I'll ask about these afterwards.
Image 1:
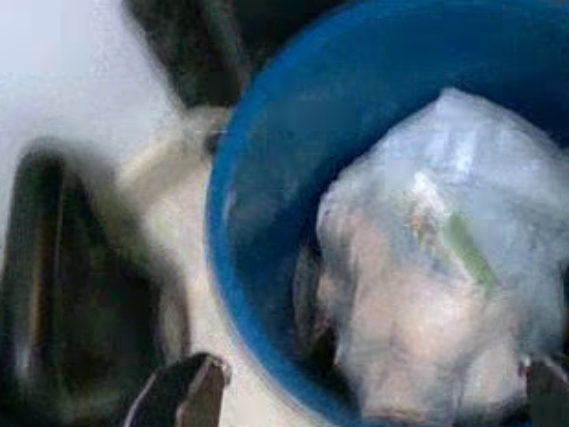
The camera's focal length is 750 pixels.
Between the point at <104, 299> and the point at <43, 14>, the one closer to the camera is the point at <43, 14>.
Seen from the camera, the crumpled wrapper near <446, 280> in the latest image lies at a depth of 55 cm.
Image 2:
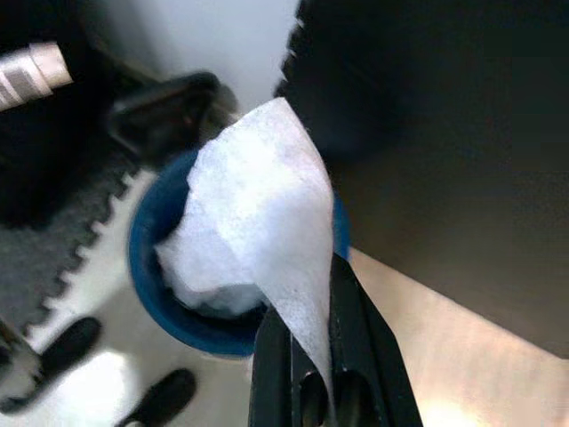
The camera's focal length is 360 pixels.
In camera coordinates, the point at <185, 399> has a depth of 63 cm.
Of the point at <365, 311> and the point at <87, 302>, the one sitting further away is the point at <87, 302>.
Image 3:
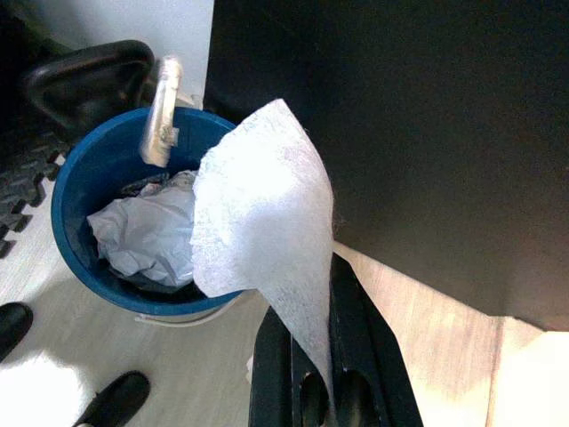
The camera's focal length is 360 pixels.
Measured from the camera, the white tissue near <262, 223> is 8 cm away.
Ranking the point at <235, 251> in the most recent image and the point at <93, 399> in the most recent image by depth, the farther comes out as the point at <93, 399> in the most recent image.
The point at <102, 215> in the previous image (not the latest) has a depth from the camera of 74 cm.
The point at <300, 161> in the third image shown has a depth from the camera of 8 cm.
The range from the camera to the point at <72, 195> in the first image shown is 60 cm.
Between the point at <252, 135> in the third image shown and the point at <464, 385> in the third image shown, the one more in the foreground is the point at <252, 135> in the third image shown.
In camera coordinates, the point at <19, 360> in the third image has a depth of 61 cm.
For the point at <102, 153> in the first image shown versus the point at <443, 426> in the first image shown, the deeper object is the point at <102, 153> in the first image shown.
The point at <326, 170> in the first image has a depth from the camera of 61 cm.
